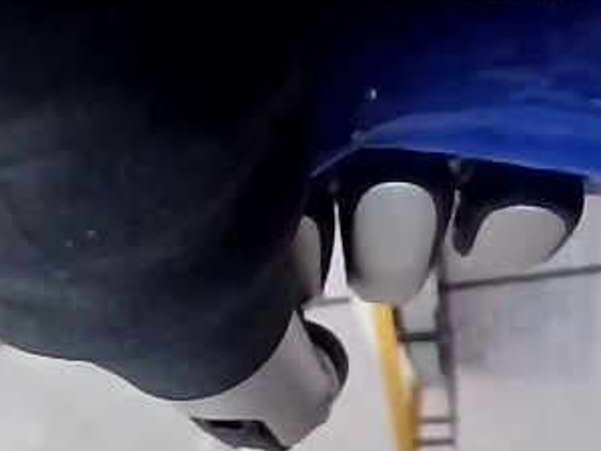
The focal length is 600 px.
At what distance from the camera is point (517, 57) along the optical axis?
0.078 metres

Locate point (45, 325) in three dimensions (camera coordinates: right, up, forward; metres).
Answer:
(-0.028, -0.011, 0.068)

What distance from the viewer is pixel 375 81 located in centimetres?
8.1

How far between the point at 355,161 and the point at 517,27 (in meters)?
0.031

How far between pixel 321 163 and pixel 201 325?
1.18 inches

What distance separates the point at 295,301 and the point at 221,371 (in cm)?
1.7

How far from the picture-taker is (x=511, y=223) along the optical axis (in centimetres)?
10.2

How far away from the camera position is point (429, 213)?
0.099 metres

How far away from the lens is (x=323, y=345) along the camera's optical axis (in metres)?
0.112

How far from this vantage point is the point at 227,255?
6.6 cm

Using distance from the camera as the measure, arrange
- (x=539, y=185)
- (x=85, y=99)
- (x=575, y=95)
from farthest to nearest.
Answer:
1. (x=539, y=185)
2. (x=575, y=95)
3. (x=85, y=99)

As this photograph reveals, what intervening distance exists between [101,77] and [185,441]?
0.705m

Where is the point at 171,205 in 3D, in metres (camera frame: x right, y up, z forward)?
(-0.012, 0.002, 0.057)

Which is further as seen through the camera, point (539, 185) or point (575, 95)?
point (539, 185)

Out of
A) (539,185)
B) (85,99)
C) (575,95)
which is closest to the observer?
(85,99)

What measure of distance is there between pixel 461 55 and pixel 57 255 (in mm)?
54

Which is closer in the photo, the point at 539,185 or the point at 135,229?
the point at 135,229

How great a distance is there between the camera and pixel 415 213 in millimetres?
98

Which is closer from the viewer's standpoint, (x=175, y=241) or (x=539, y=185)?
(x=175, y=241)

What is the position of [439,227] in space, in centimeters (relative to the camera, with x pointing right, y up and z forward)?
(2.4, 0.0, 10.2)

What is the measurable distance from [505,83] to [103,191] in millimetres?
52

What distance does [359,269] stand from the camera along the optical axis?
0.353 ft

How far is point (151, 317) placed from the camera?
6.7 centimetres
